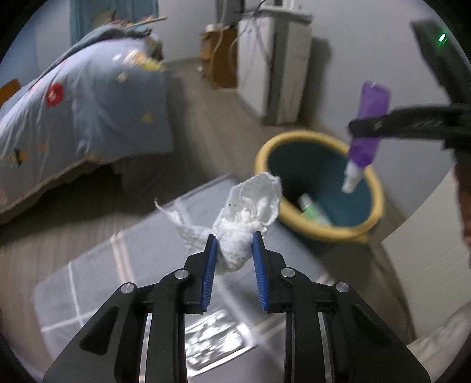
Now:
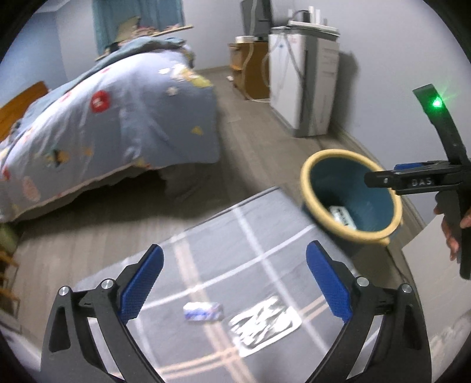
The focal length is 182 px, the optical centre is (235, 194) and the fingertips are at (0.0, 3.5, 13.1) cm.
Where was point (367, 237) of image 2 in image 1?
[340, 233]
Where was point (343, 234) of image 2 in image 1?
[307, 229]
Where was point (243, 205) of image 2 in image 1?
[188, 197]
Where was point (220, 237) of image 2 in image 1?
[159, 236]
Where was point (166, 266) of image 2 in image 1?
[104, 271]
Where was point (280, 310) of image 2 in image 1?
[229, 327]
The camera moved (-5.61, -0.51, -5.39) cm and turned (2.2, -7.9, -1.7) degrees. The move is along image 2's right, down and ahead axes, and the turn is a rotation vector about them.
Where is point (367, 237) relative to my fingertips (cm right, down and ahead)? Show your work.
Match in image 1: (340, 233)
Lens distortion: too large to triangulate
Depth ≈ 25.0 cm
Right of the camera ≈ 23.1 cm
Down from the camera ≈ 7.4 cm
From the fingertips = (right, down, depth) - fingertips = (23.1, 7.4, 25.0) - (0.0, 3.5, 13.1) = (23.1, 3.9, 11.9) cm
If I closed now, would that point be between the fingertips? no
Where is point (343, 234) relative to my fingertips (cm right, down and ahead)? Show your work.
Match in image 1: (307, 229)
Lens distortion: too large to triangulate
Depth ≈ 26.8 cm
Right of the camera ≈ 18.5 cm
Down from the camera ≈ 6.8 cm
From the fingertips = (right, down, depth) - fingertips = (18.5, 6.8, 26.8) - (0.0, 3.5, 13.1) = (18.5, 3.3, 13.7) cm
If I closed now, would that point be between the fingertips? no
